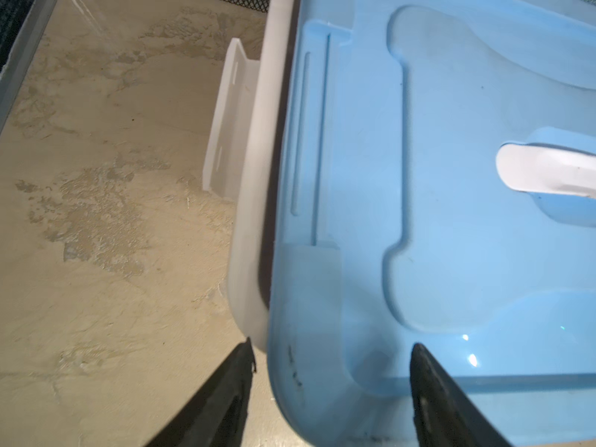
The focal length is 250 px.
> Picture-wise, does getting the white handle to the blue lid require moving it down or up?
Down.
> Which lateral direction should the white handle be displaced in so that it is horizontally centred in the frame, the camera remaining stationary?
Left.
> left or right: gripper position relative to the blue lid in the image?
Left.
